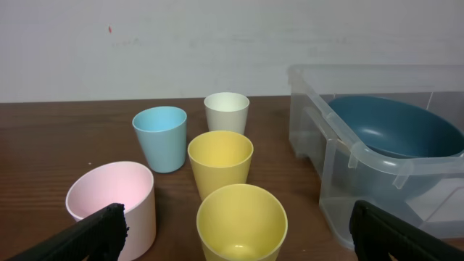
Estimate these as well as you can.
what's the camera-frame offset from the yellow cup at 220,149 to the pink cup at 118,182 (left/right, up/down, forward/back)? 109 mm to the left, then 32 mm down, then 59 mm back
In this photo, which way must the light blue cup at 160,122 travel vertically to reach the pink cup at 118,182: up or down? Down
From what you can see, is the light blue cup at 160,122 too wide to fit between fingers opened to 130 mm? No
